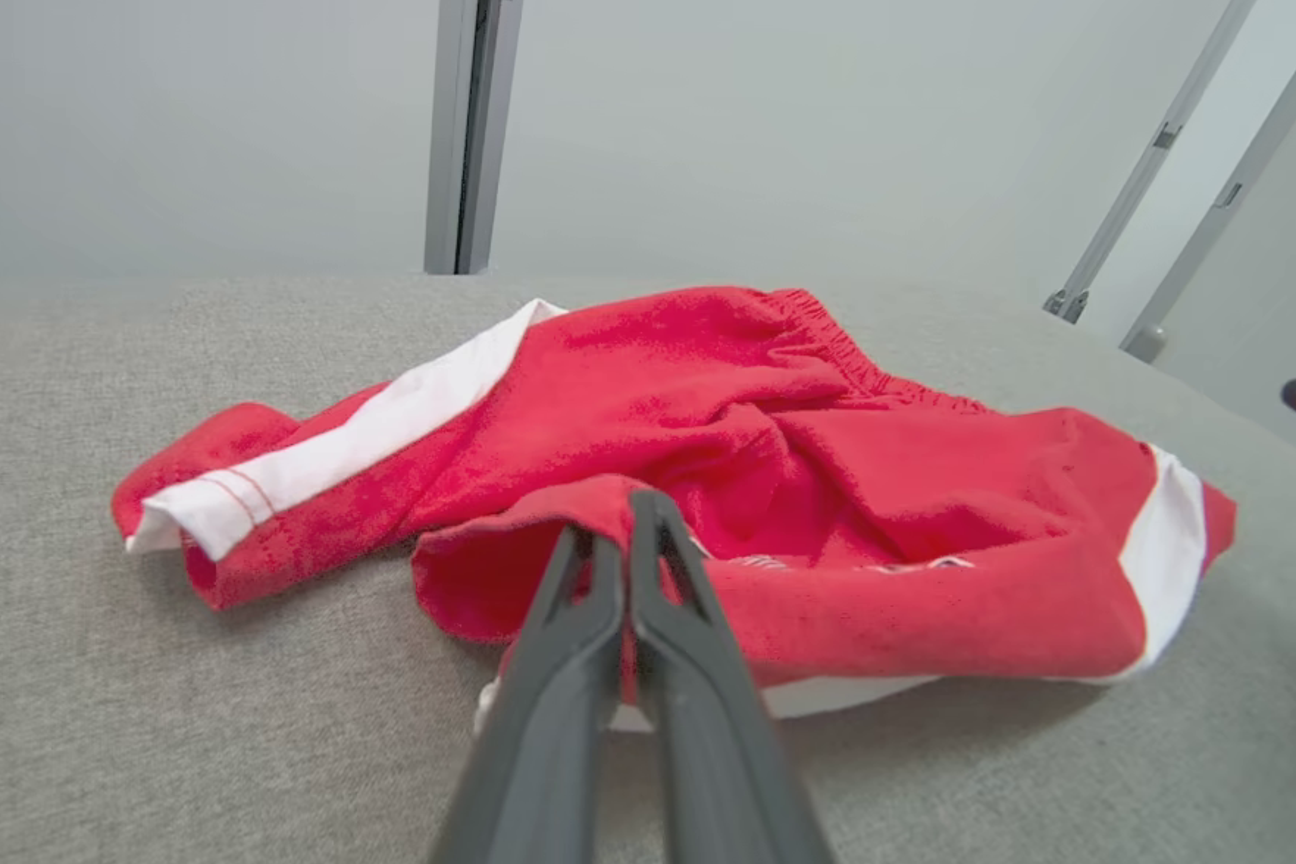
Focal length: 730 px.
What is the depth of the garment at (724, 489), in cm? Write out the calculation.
Physical span ≈ 27.6 cm
Edge pixels: (319, 414), (1197, 578)
Apparent span = √((1197 − 319)² + (578 − 414)²) = 893 px
Distance = focal length × physical span / apparent span = 730 × 27.6 / 893 = 22.6 cm
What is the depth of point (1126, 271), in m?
1.082
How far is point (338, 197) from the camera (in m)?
0.579
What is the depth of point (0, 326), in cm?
25.2
